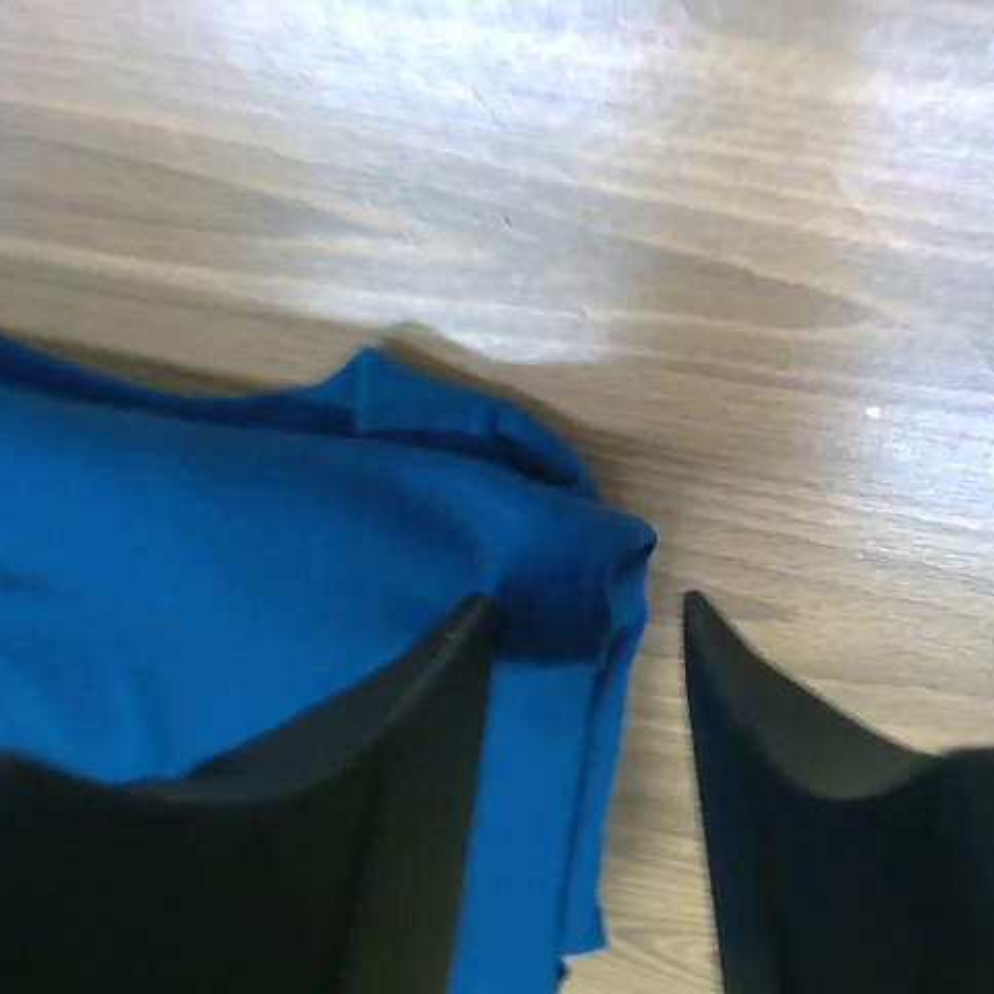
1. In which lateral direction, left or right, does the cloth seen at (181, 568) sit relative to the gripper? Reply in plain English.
Compared with the jaws, the cloth seen at (181, 568) is off to the left.
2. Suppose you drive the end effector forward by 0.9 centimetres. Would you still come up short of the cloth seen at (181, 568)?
yes
